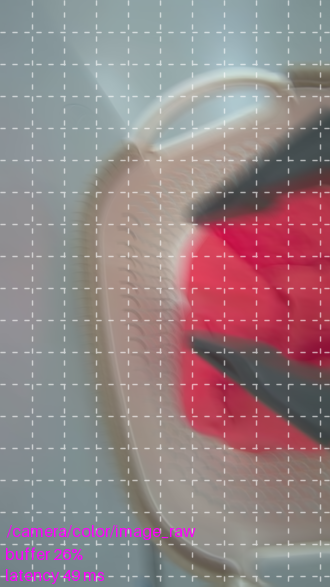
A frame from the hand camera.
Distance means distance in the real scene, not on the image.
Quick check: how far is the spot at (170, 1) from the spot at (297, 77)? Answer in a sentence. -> The Euclidean distance from the spot at (170, 1) to the spot at (297, 77) measures 40.7 centimetres.
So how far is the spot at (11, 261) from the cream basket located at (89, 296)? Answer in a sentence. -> Measured in 3D, the distance from the spot at (11, 261) to the cream basket located at (89, 296) is 6.3 centimetres.
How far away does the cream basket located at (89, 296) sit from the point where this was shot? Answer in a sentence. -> The depth at the cream basket located at (89, 296) is 20.8 centimetres.
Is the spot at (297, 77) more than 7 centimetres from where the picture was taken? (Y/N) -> Y
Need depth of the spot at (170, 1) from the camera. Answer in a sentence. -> Relative to the camera, the spot at (170, 1) sits at a depth of 38.5 centimetres.
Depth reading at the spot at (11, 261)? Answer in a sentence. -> Relative to the camera, the spot at (11, 261) sits at a depth of 16.0 centimetres.
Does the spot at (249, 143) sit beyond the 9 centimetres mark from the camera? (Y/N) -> Y
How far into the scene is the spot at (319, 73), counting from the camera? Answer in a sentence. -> The distance between the camera and the spot at (319, 73) comes out to 14.9 centimetres.
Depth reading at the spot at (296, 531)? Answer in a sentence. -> Along the camera's viewing axis, the spot at (296, 531) is 18.3 centimetres out.
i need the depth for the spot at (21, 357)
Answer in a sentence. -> The depth at the spot at (21, 357) is 16.0 centimetres.
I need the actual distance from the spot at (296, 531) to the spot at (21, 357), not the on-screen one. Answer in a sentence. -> Going straight from the spot at (296, 531) to the spot at (21, 357) covers 20.5 centimetres.
